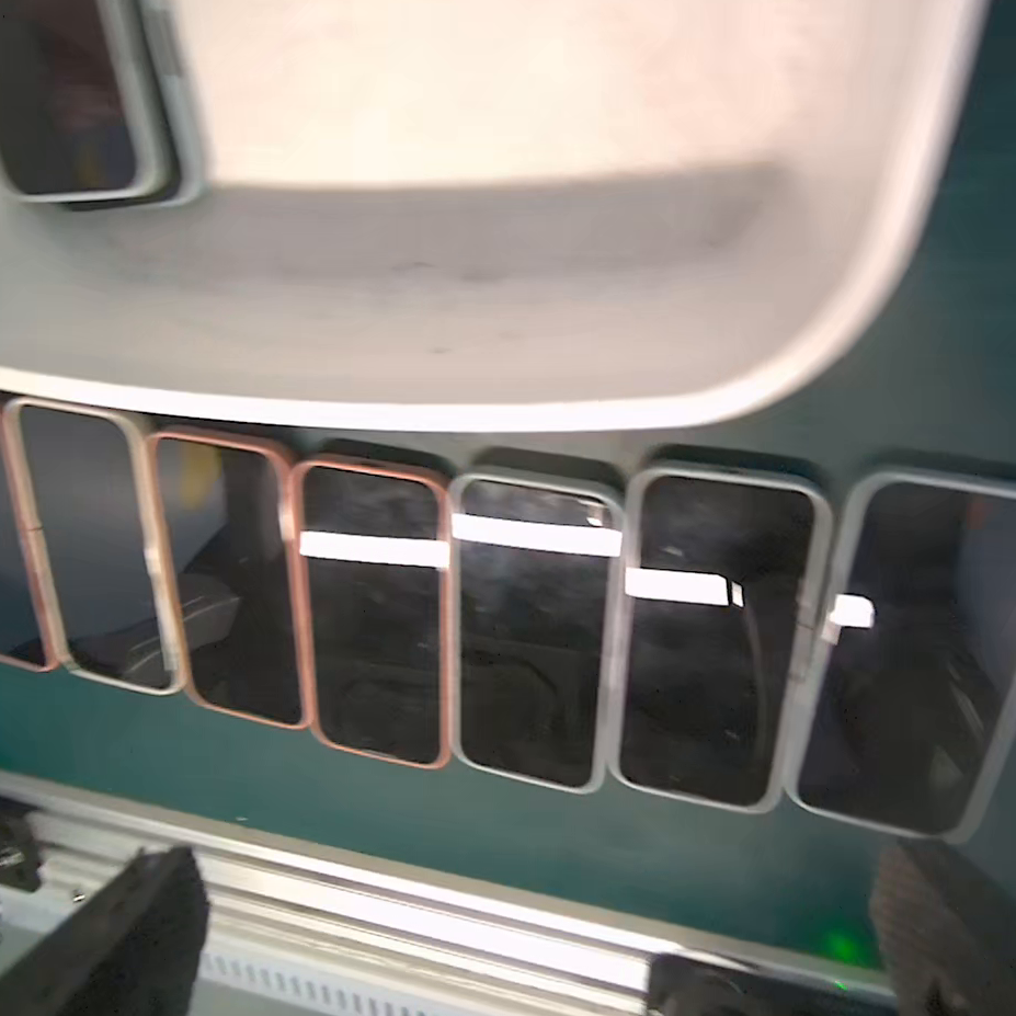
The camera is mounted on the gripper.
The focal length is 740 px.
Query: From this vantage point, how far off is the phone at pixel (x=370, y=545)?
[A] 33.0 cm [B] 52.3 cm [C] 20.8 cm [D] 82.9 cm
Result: [A] 33.0 cm
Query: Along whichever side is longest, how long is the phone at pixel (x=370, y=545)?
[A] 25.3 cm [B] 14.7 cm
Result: [B] 14.7 cm
